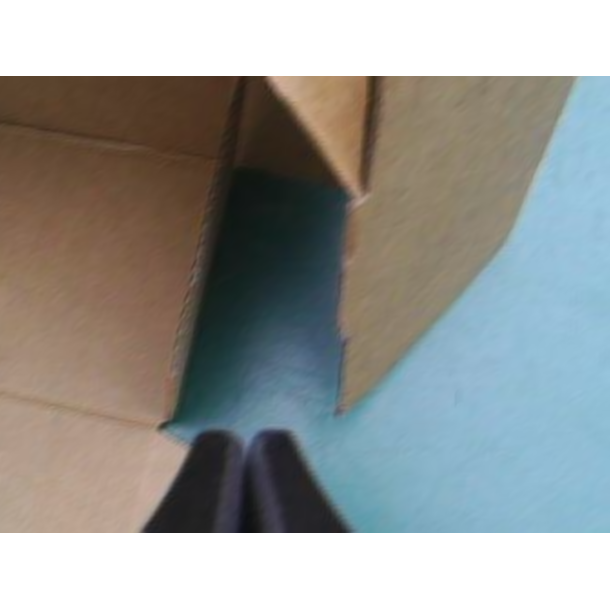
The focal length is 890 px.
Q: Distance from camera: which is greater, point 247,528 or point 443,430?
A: My answer is point 443,430.
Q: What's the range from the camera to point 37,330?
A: Somewhere near 31.2 cm.
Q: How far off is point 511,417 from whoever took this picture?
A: Roughly 30.5 cm.
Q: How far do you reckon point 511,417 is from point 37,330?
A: About 16.5 cm apart.
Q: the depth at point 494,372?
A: I'd say 30.9 cm.
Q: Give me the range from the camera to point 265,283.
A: The depth is 31.7 cm.
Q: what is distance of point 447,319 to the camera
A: Somewhere near 31.3 cm.
